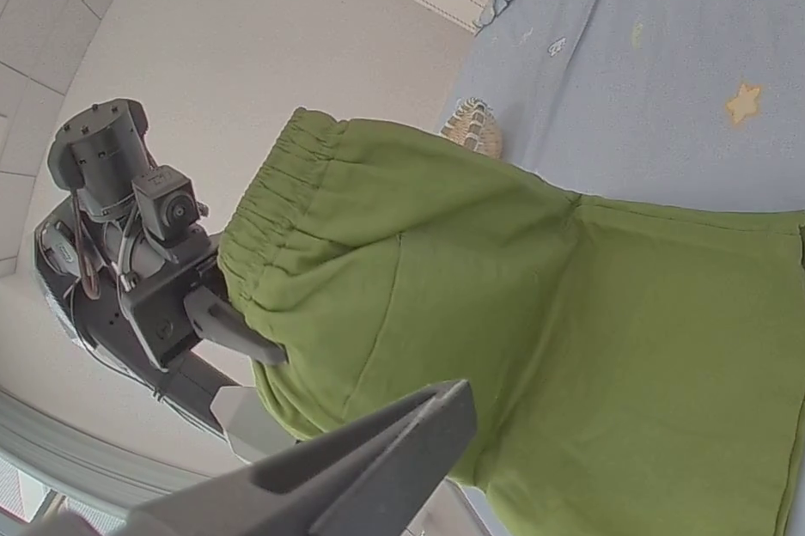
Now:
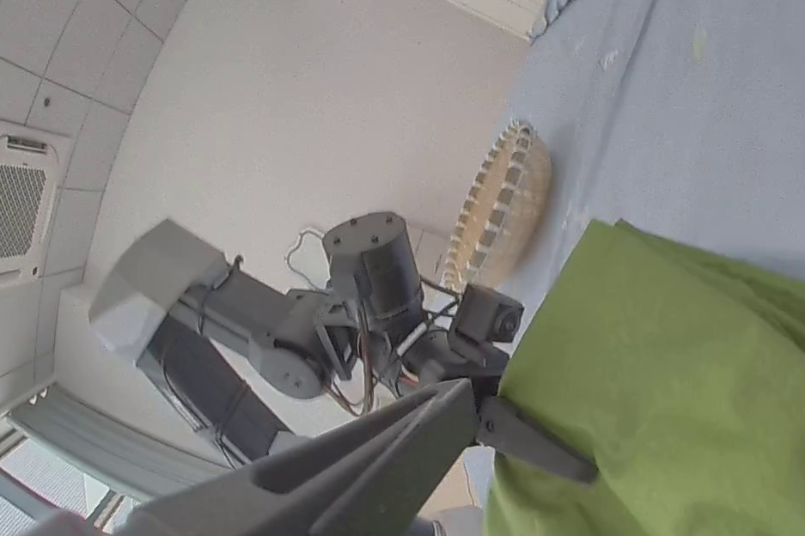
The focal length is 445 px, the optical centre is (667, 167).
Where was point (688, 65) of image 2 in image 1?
[626, 52]
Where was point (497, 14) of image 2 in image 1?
[441, 3]
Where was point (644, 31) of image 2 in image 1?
[589, 24]
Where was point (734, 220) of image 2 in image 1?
[658, 168]
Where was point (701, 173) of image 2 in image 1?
[633, 135]
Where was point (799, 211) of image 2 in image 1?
[705, 157]
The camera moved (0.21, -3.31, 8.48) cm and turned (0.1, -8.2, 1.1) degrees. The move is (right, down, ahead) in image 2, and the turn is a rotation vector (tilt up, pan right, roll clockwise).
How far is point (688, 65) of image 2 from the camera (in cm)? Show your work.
In image 1: (626, 52)
Lens distortion: small
Corrected for the turn = (626, 52) rotated by (-0.1, 8.2, -1.1) degrees = (688, 53)
Parallax in y = 53 - 65 = -12 px
Pixels from centre = 53 - 167 = -114 px
Depth = (focal length · move down - pixels from centre · move ahead) / parallax = (445 · (-3.31) - (-114) · 8.48) / (-12) = (-1472.95 - (-966.72)) / (-12) = -506.23 / (-12) = 42.2 cm
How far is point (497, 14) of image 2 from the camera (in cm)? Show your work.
In image 1: (441, 3)
Lens distortion: too large to triangulate
Depth ≈ 230.6 cm
